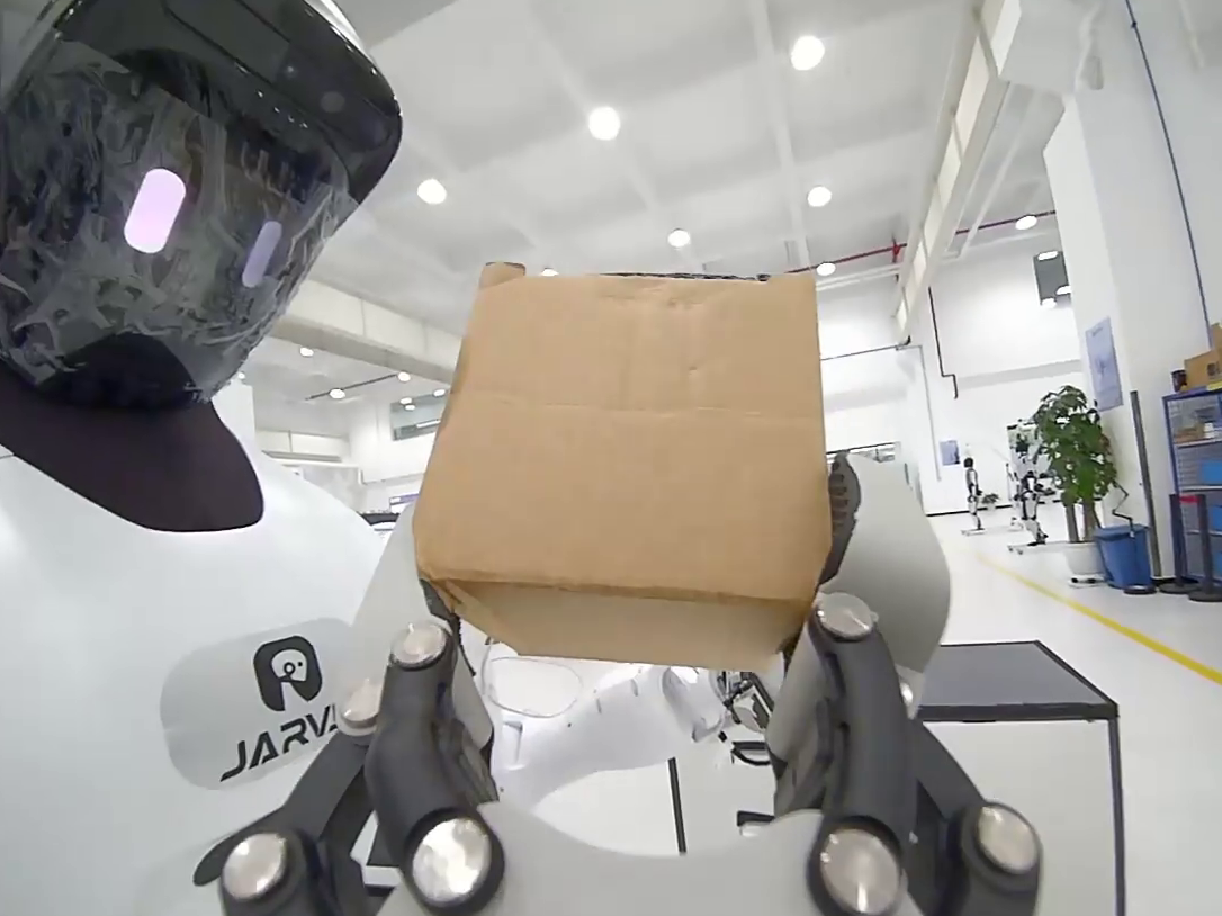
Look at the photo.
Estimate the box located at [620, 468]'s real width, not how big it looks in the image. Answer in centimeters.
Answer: About 7.8 cm
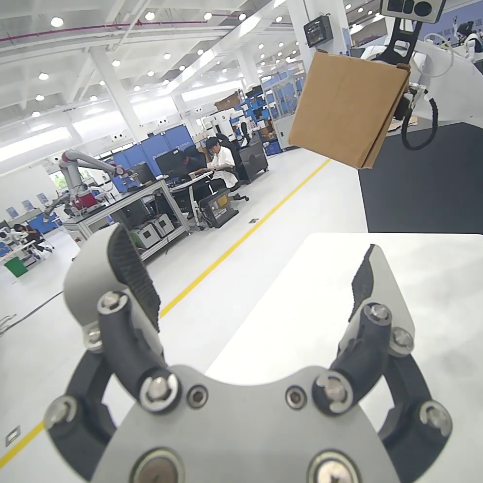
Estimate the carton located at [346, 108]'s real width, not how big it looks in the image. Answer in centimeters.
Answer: About 7.9 cm
